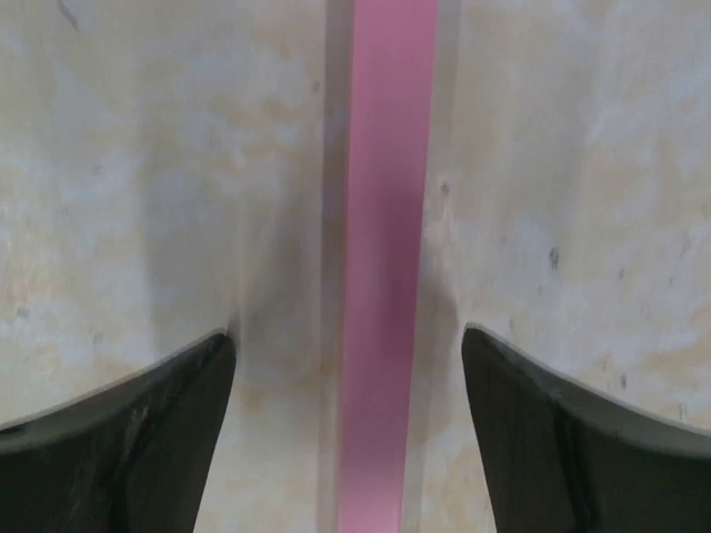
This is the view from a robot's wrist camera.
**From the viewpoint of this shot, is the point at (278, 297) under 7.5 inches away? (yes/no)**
Yes

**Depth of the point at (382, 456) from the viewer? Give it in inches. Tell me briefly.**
The estimated depth of the point at (382, 456) from the camera is 6.5 inches.

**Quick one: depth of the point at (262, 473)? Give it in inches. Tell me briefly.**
The point at (262, 473) is at a depth of 6.5 inches.

